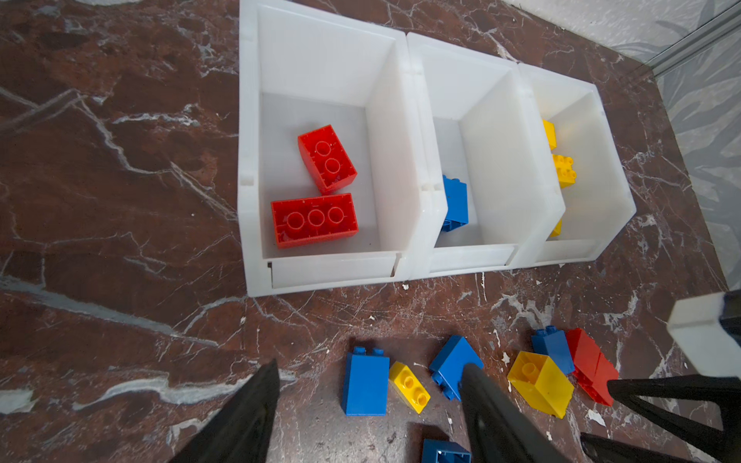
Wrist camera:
If you were moving the blue brick located at <549, 340> instead, would you move it left or right, as the camera sees it, to put it dead centre?
left
To crop this photo so the blue brick located at <549, 340> is cut out but the blue lego located at <366, 372> stays in, which side should be trimmed: right or left?
right
